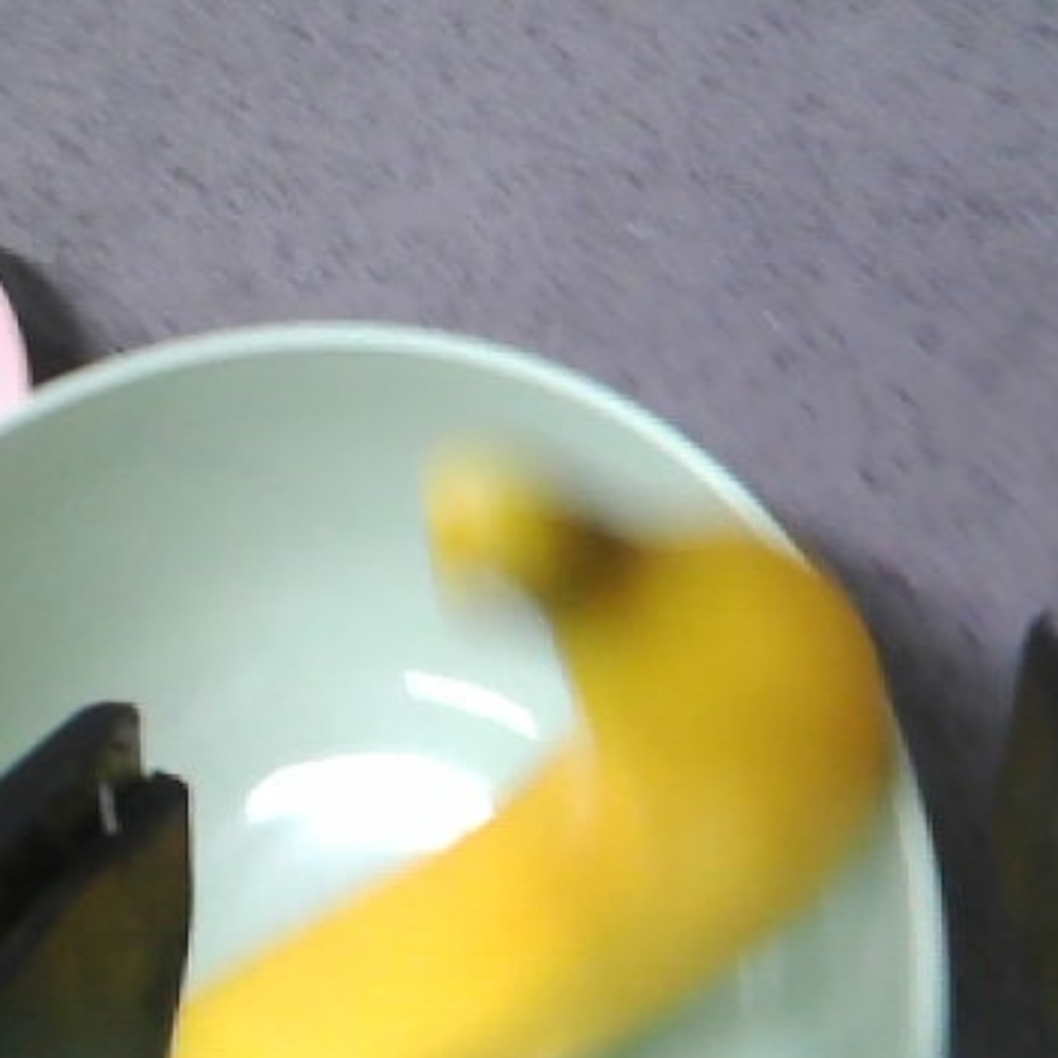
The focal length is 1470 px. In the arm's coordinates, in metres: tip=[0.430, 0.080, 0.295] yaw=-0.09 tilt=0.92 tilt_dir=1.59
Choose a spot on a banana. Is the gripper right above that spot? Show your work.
Banana: at (712, 790)
Where the gripper would land: (695, 1012)
Offset right in the picture ≈ 0.006 m
Offset up in the picture ≈ 0.021 m
Picture right, in the arm's axes = (cos(yaw), sin(yaw)) = (cos(-0.09), sin(-0.09)) = (0.996, -0.090)
Picture up, in the arm's axes = (-sin(yaw), cos(yaw)) = (0.090, 0.996)
Move = offset right × picture right + offset up × picture up = 0.006 × (0.996, -0.090) + 0.021 × (0.090, 0.996) = (0.008, 0.020) m
Target = tip + move = (0.430, 0.080) + (0.008, 0.020) = (0.438, 0.100) m
Length of the move = √(0.008² + 0.020²) = 0.022 m
Lined up (within 0.02 m)? 0.022 ≥ 0.02, so no
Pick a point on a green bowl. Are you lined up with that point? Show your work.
Green bowl: at (186, 536)
Where the gripper would land: (695, 1012)
Offset right in the picture ≈ -0.090 m
Offset up in the picture ≈ 0.088 m
Picture right, in the arm's axes = (cos(yaw), sin(yaw)) = (cos(-0.09), sin(-0.09)) = (0.996, -0.090)
Picture up, in the arm's axes = (-sin(yaw), cos(yaw)) = (0.090, 0.996)
Move = offset right × picture right + offset up × picture up = -0.090 × (0.996, -0.090) + 0.088 × (0.090, 0.996) = (-0.082, 0.096) m
Target = tip + move = (0.430, 0.080) + (-0.082, 0.096) = (0.348, 0.176) m
Length of the move = √((-0.082)² + 0.096²) = 0.126 m
Lined up (within 0.02 m)? 0.126 ≥ 0.02, so no
